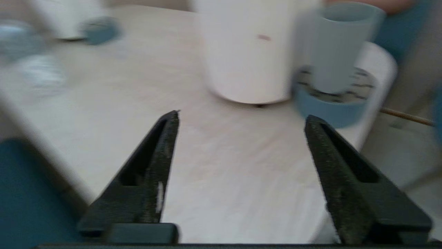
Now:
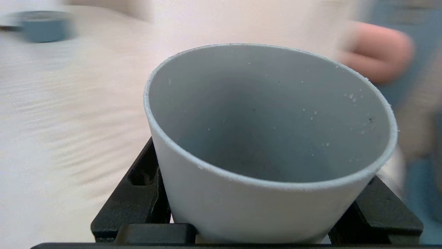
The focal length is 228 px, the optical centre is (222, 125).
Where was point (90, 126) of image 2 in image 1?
[161, 88]
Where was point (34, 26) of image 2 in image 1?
[93, 31]
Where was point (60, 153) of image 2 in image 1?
[150, 106]
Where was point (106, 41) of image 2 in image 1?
[146, 31]
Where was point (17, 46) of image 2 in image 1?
[87, 50]
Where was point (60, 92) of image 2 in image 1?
[131, 73]
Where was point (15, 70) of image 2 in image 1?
[95, 66]
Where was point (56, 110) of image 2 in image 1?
[134, 84]
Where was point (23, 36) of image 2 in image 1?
[87, 42]
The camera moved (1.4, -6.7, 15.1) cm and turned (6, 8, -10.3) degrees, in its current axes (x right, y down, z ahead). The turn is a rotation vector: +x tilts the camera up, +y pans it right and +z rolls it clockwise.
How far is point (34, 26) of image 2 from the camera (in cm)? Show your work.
Match in image 1: (93, 31)
Lens distortion: small
With the camera's turn undone = (93, 31) rotated by (-6, -8, 10.3) degrees = (73, 26)
Parallax in x = 73 - 34 = 39 px
Pixels from centre = 73 - 222 = -149 px
Depth = (focal length · move right - pixels from centre · move ahead) / parallax = (228 · 1.4 - (-149) · 15.1) / 39 = (319.2 - (-2249.9)) / 39 = 2569.1 / 39 = 65.9 cm
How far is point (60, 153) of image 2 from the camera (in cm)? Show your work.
Match in image 1: (150, 106)
Lens distortion: small
With the camera's turn undone = (150, 106) rotated by (-6, -8, 10.3) degrees = (117, 113)
Parallax in x = 117 - 60 = 57 px
Pixels from centre = 117 - 222 = -105 px
Depth = (focal length · move right - pixels from centre · move ahead) / parallax = (228 · 1.4 - (-105) · 15.1) / 57 = (319.2 - (-1585.5)) / 57 = 1904.7 / 57 = 33.4 cm
